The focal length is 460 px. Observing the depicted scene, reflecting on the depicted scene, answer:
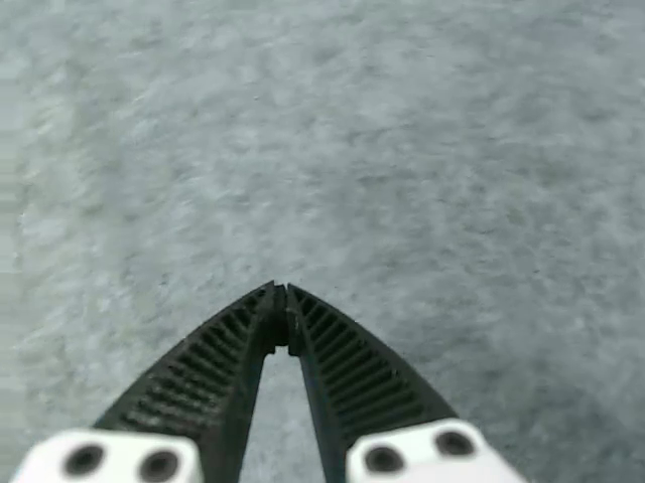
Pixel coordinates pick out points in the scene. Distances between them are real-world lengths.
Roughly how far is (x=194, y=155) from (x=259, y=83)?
4.0 centimetres

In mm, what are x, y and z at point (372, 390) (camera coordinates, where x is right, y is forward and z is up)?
(11, 92, -31)

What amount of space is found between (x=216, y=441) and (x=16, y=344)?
138 millimetres

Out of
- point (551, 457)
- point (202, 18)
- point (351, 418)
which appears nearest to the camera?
point (351, 418)

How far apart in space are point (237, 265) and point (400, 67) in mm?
102

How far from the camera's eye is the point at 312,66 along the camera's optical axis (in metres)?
0.186

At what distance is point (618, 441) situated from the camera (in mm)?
162

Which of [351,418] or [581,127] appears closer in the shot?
[351,418]

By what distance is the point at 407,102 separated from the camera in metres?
0.182

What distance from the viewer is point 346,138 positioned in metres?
0.182

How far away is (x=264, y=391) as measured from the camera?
0.557 ft

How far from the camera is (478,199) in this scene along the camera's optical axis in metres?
0.176

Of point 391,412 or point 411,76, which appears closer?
point 391,412

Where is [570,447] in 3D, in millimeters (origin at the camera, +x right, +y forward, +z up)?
(90, 162, -75)

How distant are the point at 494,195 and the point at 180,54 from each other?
138mm

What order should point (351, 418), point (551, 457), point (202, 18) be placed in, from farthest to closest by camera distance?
point (202, 18) > point (551, 457) > point (351, 418)

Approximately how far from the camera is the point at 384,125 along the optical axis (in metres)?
0.182

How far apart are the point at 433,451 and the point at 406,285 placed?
0.100 meters

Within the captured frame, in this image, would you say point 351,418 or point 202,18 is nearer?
point 351,418

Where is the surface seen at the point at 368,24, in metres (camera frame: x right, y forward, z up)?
(0.021, 0.187, 0.086)

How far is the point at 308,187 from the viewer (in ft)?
0.590

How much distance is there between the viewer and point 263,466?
0.546 ft

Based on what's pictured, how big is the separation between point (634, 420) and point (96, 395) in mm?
195
